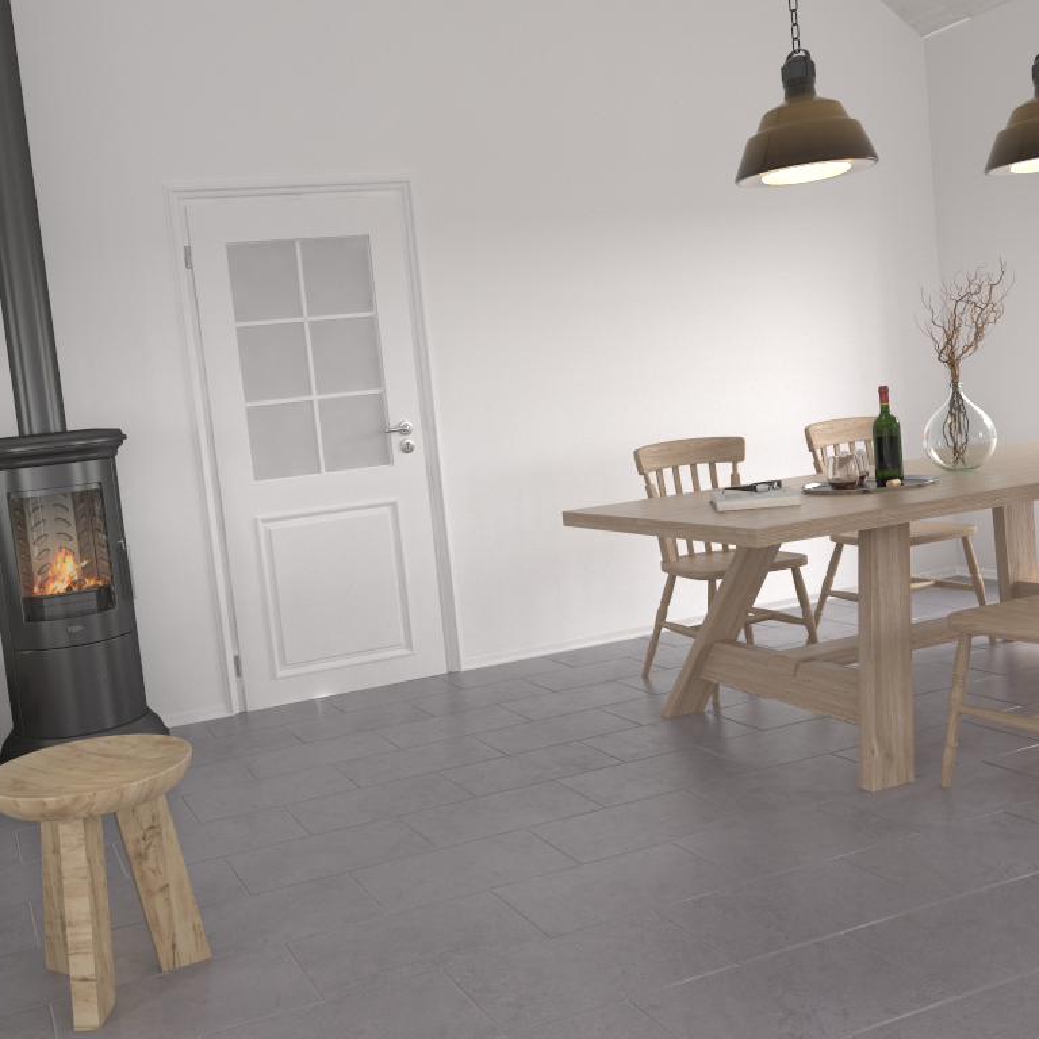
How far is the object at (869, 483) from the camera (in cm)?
370.3
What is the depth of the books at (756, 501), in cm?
357.9
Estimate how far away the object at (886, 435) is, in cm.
370.1
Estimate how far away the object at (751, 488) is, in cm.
357.6
